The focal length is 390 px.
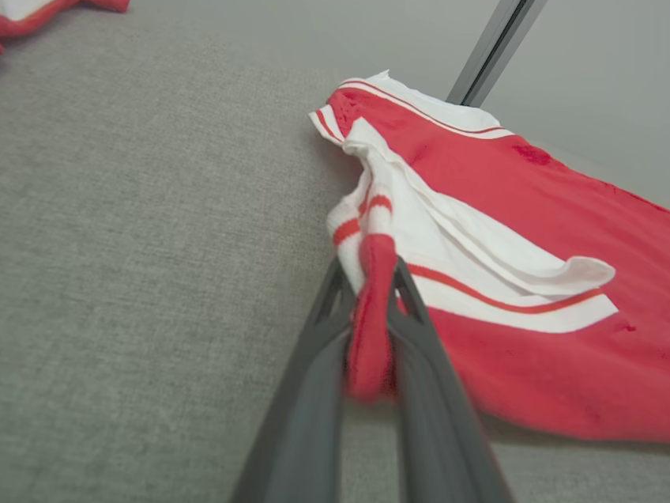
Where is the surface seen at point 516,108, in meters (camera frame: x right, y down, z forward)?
(0.328, -0.259, 0.663)

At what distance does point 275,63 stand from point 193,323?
0.236 metres

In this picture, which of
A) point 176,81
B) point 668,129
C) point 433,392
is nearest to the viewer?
point 433,392

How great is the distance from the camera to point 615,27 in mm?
551

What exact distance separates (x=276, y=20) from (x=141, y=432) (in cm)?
63.5

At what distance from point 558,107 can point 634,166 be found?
0.751 feet

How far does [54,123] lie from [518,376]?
220mm

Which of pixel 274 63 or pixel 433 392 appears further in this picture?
pixel 274 63

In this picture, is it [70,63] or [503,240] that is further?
[70,63]

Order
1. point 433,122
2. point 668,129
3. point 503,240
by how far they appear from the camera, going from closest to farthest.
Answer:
point 503,240 → point 433,122 → point 668,129

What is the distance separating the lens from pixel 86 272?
13.7cm

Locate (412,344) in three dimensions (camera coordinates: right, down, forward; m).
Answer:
(0.015, 0.018, 0.076)

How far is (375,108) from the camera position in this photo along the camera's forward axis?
264 millimetres

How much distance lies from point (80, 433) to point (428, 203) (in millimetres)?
146

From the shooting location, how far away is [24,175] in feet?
0.511

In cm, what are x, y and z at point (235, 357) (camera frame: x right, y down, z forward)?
(-3.2, 3.5, 13.2)

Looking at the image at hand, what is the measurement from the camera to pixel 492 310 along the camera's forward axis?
0.144 meters

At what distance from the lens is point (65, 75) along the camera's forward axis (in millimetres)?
204

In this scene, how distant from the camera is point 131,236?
0.151 metres

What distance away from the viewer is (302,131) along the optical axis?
0.763ft

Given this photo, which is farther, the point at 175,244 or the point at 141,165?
the point at 141,165

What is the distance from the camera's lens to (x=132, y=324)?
0.428ft

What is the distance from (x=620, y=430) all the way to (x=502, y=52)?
63.4 cm
